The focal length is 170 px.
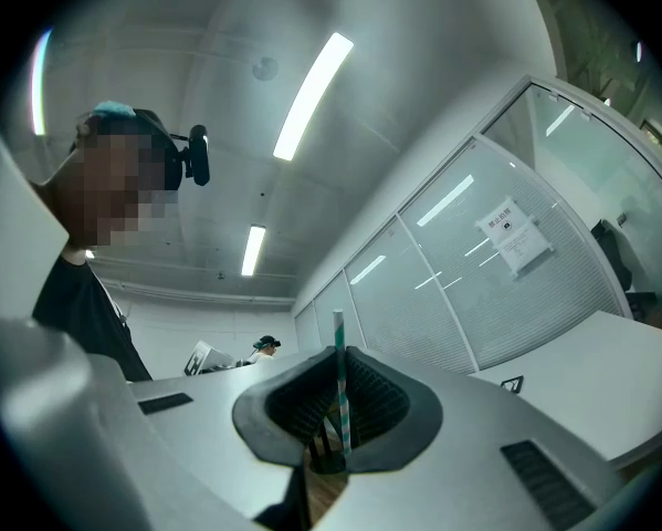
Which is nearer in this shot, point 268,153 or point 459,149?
point 459,149

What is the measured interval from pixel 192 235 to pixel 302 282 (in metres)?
2.487

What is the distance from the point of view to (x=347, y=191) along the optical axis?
2.555 meters

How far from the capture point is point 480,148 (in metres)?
0.948

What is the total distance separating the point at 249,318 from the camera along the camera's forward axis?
3.465m

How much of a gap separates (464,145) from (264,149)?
2.445 metres

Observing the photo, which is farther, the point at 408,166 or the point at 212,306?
the point at 212,306

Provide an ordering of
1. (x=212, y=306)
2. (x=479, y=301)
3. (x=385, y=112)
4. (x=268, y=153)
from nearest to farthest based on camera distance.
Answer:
(x=479, y=301) → (x=385, y=112) → (x=268, y=153) → (x=212, y=306)

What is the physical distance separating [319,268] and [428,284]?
6.437 ft

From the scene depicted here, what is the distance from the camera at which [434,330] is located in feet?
3.910

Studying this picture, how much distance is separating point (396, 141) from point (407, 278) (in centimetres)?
173.2

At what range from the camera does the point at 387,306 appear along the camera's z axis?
1.660 metres

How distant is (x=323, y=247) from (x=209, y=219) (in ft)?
7.200

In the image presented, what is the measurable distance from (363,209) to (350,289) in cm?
109.1

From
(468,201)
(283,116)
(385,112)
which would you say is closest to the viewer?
(468,201)

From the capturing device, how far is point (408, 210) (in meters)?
1.587

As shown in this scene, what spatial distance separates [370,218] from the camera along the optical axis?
6.639ft

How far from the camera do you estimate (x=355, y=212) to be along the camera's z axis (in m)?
2.307

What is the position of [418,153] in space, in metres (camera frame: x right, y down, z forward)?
(0.942, -1.235, 1.490)

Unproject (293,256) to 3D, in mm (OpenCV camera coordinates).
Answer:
(-839, -209, 3695)

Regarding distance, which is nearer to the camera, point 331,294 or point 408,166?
point 408,166

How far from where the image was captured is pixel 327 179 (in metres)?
2.469

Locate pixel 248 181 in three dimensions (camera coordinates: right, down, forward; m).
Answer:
(-1.324, -1.315, 2.362)
